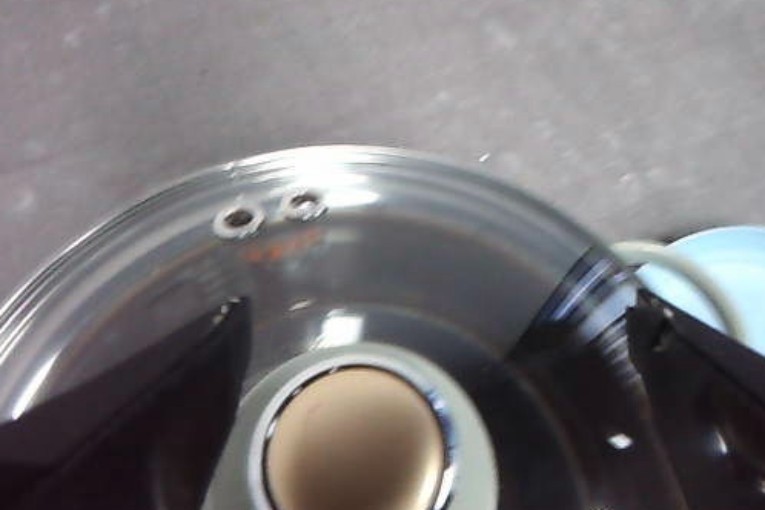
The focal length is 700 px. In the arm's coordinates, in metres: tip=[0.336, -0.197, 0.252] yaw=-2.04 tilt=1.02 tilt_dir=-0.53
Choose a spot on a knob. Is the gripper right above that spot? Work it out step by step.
Knob: at (357, 458)
Going straight down, the gripper lands at: (426, 430)
Error right in the picture ≈ -0.016 m
Error up in the picture ≈ -0.007 m
Picture right, in the arm's axes = (cos(yaw), sin(yaw)) = (cos(-2.04), sin(-2.04)) = (-0.452, -0.892)
Picture up, in the arm's axes = (-sin(yaw), cos(yaw)) = (0.892, -0.452)
Move = error right × picture right + error up × picture up = -0.016 × (-0.452, -0.892) + (-0.007) × (0.892, -0.452) = (0.001, 0.017) m
New position = tip + move = (0.336, -0.197) + (0.001, 0.017) = (0.337, -0.180) m
Distance to move = √(0.001² + 0.017²) = 0.017 m
Lined up (within 0.02 m)? 0.017 < 0.02, so yes
